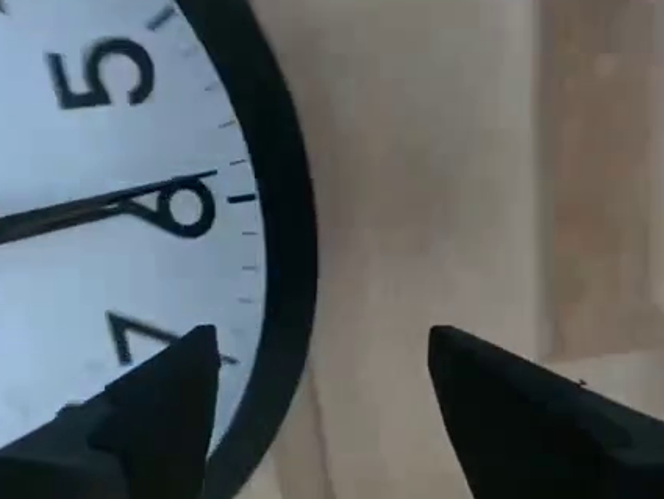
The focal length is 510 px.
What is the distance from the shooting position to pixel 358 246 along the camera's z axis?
0.477 feet

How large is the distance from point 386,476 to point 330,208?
90 millimetres

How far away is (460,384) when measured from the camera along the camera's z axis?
95 millimetres

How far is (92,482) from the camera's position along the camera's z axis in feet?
0.157

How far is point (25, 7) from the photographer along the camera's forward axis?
111 millimetres

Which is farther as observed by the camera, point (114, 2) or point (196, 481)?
point (114, 2)

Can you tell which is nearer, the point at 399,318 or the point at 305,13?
the point at 305,13

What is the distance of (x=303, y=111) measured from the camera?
13.5 centimetres

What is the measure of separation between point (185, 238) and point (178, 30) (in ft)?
0.164

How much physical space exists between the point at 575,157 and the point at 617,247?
0.030 m

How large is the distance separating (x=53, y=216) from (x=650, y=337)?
0.174 m

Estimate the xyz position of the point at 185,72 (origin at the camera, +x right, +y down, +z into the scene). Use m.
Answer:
(-0.036, -0.043, 0.120)

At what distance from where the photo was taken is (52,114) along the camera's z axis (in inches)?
4.58

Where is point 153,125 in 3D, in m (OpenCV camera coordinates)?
(-0.044, -0.030, 0.121)

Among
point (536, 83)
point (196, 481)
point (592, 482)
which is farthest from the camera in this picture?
point (536, 83)

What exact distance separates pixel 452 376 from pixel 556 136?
0.264 feet

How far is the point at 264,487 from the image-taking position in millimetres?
162

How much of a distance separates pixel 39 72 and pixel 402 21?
9.0 cm

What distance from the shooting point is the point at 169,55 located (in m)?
0.119

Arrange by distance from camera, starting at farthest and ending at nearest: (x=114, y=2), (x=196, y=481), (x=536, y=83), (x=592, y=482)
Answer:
(x=536, y=83), (x=114, y=2), (x=196, y=481), (x=592, y=482)

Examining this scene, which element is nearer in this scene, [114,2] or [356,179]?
[114,2]

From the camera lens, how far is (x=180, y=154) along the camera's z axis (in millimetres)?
123

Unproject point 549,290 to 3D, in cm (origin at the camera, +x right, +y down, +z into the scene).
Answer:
(6.3, 1.2, 15.4)
